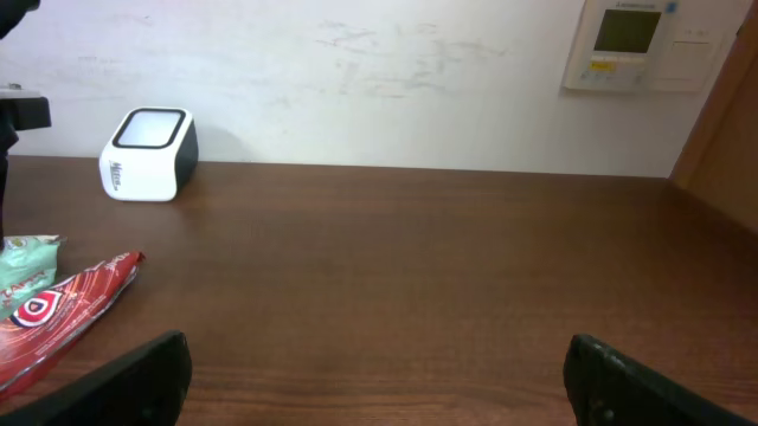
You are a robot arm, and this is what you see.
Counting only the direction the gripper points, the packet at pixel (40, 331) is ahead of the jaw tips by 0.137 metres.
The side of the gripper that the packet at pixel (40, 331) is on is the left.
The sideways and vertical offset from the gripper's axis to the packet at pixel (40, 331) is 0.239 metres to the left and 0.119 metres down.
